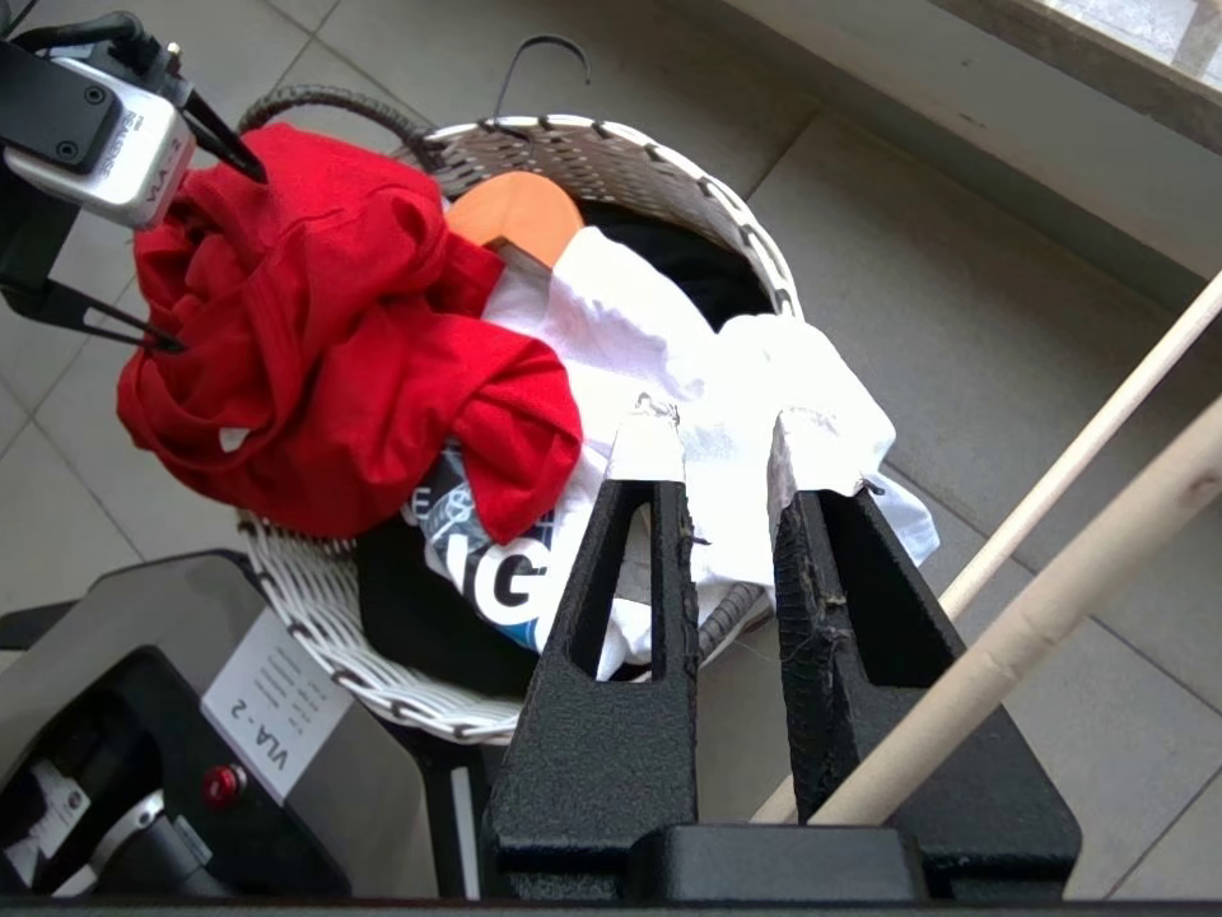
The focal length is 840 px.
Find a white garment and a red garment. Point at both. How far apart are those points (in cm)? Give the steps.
White garment: pixel (605, 310), depth ≈ 42.8 cm
Red garment: pixel (316, 288), depth ≈ 39.9 cm
Offset across the image ≈ 13.7 cm
Depth offset = 42.8 − 39.9 = 2.9 cm
Straight-line distance = √(offset across the image² + depth offset²) = √(13.7² + 2.9²) = 14.0 cm
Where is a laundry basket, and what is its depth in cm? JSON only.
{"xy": [598, 157], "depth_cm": 47.9}
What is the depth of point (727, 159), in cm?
80.0
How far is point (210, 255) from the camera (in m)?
0.42
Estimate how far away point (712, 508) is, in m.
0.38
